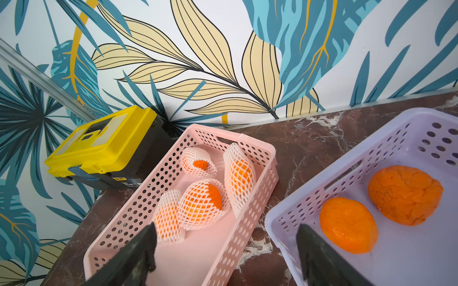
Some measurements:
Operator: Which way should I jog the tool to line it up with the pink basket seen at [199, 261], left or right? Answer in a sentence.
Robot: With the gripper as reference, the pink basket seen at [199, 261] sits to the left.
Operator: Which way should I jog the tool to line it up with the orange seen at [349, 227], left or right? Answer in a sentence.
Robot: With the gripper as reference, the orange seen at [349, 227] sits to the right.
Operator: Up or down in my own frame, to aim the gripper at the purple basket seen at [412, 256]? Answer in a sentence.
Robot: For pointing at the purple basket seen at [412, 256], the required vertical shift in the tool frame is down.
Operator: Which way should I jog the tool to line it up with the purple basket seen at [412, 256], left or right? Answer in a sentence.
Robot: With the gripper as reference, the purple basket seen at [412, 256] sits to the right.
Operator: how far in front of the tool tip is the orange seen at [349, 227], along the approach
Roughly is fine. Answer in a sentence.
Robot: Depth-wise, along the approach, the orange seen at [349, 227] lies in front of the fingers by 0.07 meters.
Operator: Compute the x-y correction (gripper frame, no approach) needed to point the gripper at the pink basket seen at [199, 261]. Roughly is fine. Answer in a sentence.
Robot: The sideways and vertical offset from the gripper's axis to the pink basket seen at [199, 261] is 0.05 meters to the left and 0.23 meters down.
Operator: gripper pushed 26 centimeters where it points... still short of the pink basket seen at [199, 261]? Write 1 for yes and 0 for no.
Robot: 0
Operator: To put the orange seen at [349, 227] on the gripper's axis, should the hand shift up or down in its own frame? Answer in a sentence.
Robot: For pointing at the orange seen at [349, 227], the required vertical shift in the gripper frame is down.
